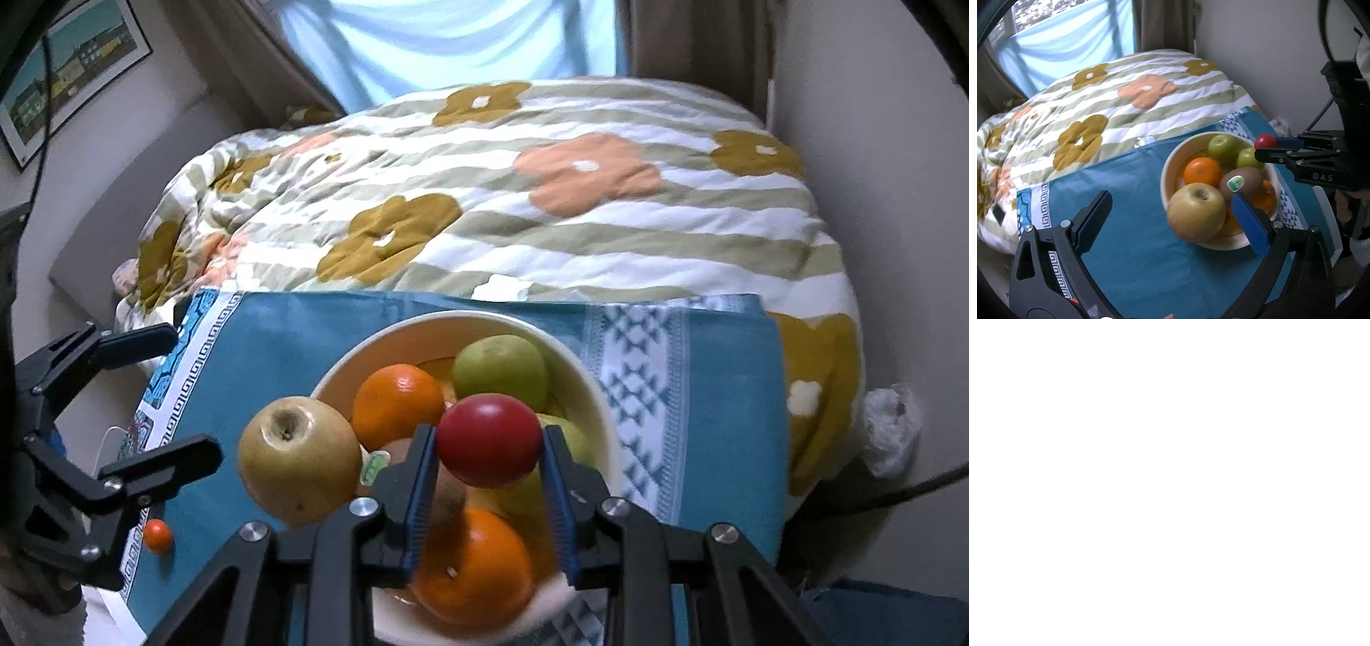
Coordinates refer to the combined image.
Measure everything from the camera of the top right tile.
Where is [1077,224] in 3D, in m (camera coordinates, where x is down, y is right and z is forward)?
(0.042, -0.053, 0.065)

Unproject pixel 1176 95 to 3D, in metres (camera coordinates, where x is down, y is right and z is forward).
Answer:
(-0.261, 0.015, 0.686)

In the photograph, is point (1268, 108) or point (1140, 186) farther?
point (1268, 108)

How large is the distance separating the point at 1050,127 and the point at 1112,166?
62.2 centimetres

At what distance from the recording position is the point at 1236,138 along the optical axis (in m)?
0.265

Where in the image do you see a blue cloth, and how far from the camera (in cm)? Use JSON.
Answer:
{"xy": [1129, 204], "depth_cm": 22.8}

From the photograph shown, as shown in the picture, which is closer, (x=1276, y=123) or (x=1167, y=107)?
(x=1167, y=107)

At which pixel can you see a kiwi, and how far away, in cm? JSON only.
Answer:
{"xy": [1242, 181], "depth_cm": 17.4}

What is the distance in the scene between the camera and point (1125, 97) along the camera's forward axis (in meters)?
0.660

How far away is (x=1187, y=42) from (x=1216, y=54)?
1.142 feet

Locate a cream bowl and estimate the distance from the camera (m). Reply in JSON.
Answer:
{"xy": [1165, 177], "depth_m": 0.219}

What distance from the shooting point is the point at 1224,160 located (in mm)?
238

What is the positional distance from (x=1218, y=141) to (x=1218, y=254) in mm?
181

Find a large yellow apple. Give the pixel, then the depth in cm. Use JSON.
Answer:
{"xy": [1197, 212], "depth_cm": 14.2}

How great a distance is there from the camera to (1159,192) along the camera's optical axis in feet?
0.785

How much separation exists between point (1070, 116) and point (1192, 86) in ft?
2.115

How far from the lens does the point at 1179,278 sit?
16.1 cm

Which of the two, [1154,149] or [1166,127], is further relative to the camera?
[1166,127]

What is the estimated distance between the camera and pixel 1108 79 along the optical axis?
77.1 centimetres

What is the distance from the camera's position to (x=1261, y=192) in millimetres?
181

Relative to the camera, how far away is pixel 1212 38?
904 mm
